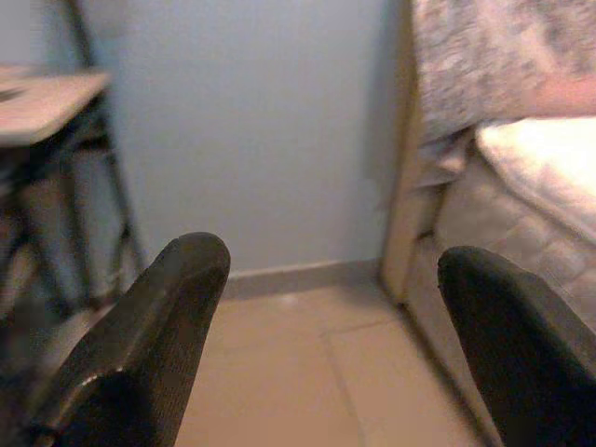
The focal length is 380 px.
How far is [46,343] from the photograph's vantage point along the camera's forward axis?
2.905 ft

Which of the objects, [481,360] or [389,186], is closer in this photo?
[481,360]

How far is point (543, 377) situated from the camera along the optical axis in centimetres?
6.4

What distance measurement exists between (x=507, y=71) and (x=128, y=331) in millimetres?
852

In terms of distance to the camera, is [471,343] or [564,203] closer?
[471,343]

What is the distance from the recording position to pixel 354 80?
2.798 feet

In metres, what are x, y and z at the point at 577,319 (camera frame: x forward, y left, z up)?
(0.066, -0.048, -0.017)

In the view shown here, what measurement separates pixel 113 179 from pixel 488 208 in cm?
75.8

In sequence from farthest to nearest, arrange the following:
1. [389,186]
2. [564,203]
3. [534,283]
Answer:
[389,186] > [564,203] > [534,283]

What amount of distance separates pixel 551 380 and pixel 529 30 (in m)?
0.859

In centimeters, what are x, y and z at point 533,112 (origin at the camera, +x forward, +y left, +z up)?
(76.7, -46.8, 22.8)

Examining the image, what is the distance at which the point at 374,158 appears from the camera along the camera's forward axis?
3.165 ft

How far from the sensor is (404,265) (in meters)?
0.941

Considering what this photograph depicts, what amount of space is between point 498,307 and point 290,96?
822mm

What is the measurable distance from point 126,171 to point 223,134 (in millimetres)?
232

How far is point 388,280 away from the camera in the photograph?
1054 millimetres

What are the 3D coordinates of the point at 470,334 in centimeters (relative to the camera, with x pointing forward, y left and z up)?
(8.8, -3.9, -2.6)

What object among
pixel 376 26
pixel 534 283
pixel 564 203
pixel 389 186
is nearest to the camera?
pixel 534 283

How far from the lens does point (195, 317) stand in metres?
0.079

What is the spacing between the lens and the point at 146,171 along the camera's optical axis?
845mm

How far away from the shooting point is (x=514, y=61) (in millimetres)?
727

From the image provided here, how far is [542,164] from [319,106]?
464mm

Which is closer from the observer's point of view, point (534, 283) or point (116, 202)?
point (534, 283)
